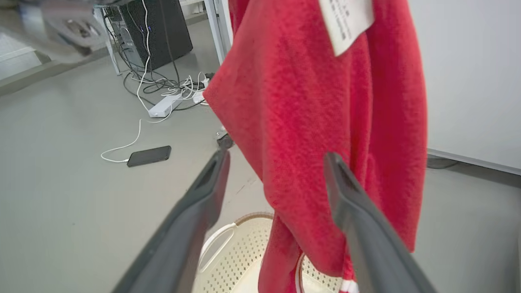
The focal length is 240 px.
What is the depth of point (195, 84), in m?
1.391
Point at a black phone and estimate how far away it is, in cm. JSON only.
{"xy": [148, 155], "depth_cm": 93.4}
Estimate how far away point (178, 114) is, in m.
1.176
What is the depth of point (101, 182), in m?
0.837
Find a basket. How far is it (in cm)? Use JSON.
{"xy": [231, 265], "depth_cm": 48.6}
